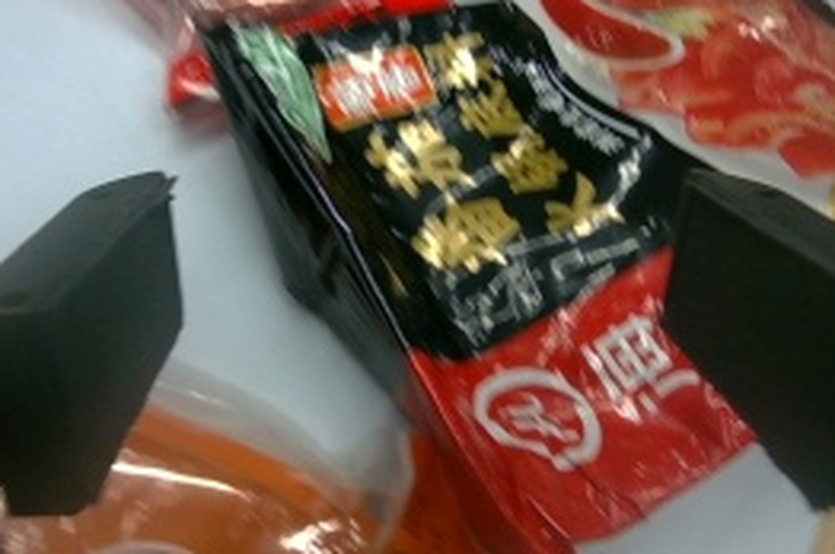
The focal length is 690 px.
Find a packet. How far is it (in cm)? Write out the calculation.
Pixel: (470, 195)
Edges: (345, 28), (688, 483)
Size in the image = sqrt((688 - 345)^2 + (483 - 28)^2) = 570 px
Physical size: about 14.0 cm
Distance from the camera = focal length * physical size / size in the image = 690 * 14.0 / 570 = 16.9 cm
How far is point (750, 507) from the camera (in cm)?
15.9
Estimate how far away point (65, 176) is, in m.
0.182
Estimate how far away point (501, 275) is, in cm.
15.9
